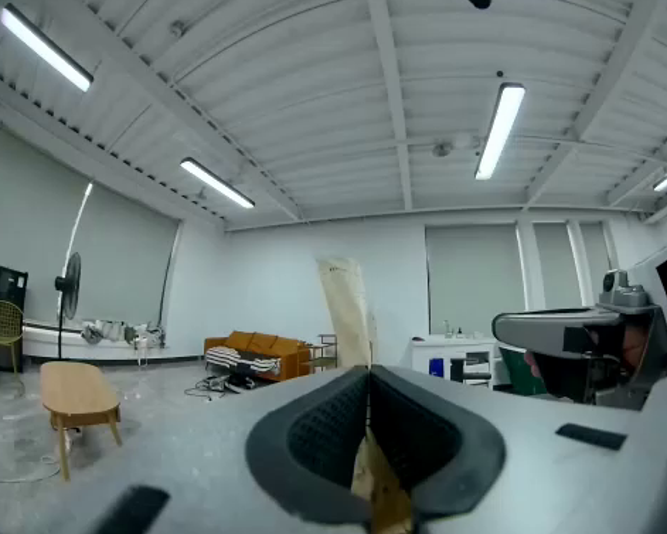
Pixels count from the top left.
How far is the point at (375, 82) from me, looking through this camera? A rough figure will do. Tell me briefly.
The point at (375, 82) has a depth from the camera of 1.5 m.
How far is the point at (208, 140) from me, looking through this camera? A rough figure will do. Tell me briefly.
The point at (208, 140) has a depth from the camera of 2.0 m.
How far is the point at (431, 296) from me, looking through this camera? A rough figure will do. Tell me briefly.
The point at (431, 296) has a depth from the camera of 3.1 m.
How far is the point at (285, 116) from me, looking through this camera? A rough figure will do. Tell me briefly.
The point at (285, 116) has a depth from the camera of 1.9 m.
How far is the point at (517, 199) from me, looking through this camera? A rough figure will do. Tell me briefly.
The point at (517, 199) has a depth from the camera of 2.6 m.
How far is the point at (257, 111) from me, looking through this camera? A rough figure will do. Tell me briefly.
The point at (257, 111) has a depth from the camera of 1.9 m.
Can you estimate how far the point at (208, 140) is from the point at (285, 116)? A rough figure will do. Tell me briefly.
distance from the point at (285, 116) to the point at (208, 140) is roughly 0.9 m
